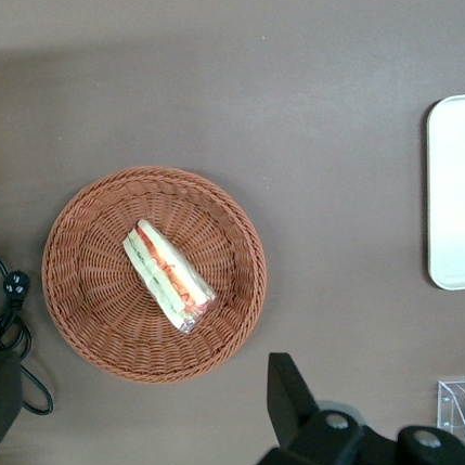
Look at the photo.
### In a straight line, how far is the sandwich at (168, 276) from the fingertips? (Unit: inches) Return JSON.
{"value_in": 13.2}

